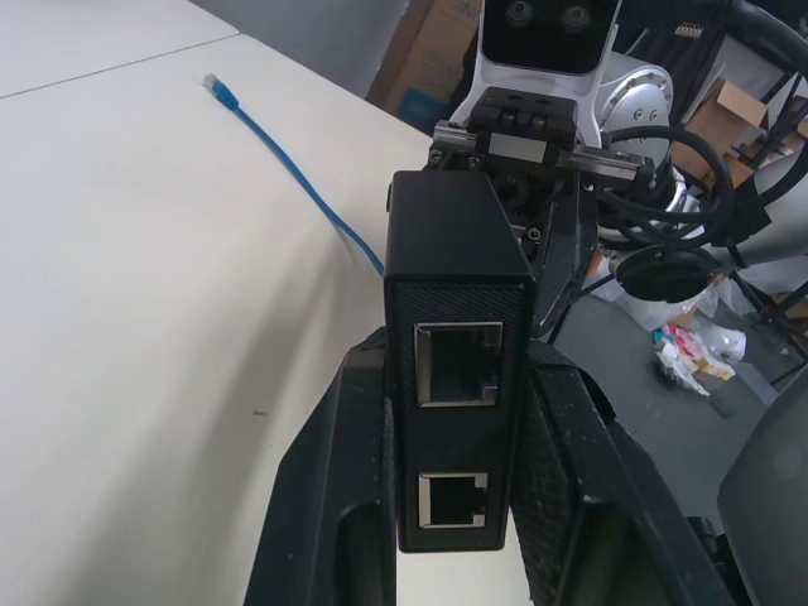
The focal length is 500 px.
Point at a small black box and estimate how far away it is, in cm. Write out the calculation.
Location: (458, 278)
Edge pixels: (388, 361), (524, 361)
Apparent size = 524 - 388 = 136 px
Actual size ≈ 2.0 cm
Depth = focal length * actual size / apparent size = 500 * 2.0 / 136 = 7.4 cm
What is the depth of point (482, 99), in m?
0.177
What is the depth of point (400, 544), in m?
0.087
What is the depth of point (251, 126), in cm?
43.8
